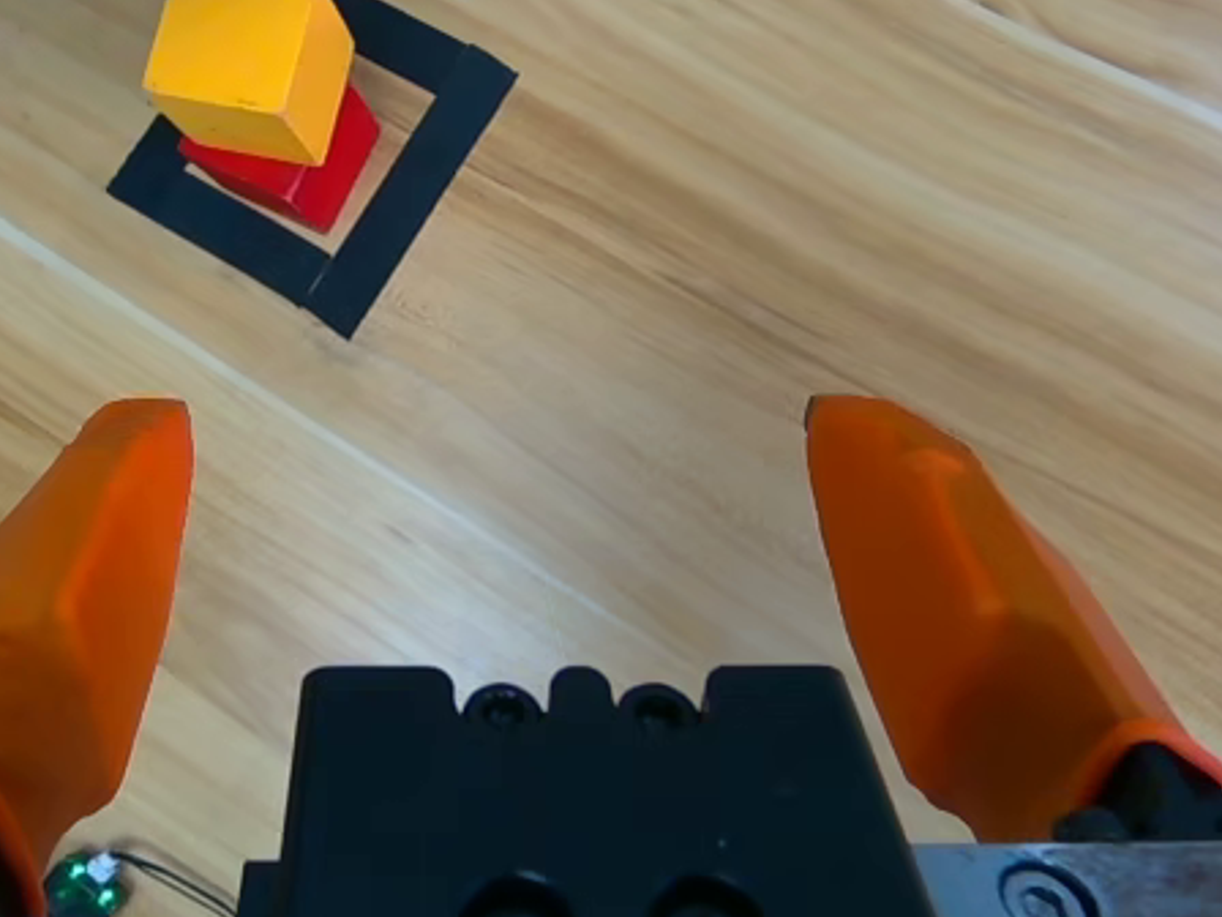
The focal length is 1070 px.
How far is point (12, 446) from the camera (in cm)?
35.6
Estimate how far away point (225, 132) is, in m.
0.296
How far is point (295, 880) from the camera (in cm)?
6.8
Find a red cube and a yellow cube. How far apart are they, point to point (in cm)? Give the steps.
Red cube: at (309, 195), depth ≈ 32.6 cm
Yellow cube: at (255, 50), depth ≈ 27.2 cm
Gap in the image plane ≈ 2.9 cm
Depth gap = 32.6 - 27.2 = 5.4 cm
Straight-line distance = sqrt(gap in the image plane^2 + depth gap^2) = sqrt(2.9^2 + 5.4^2) = 6.1 cm
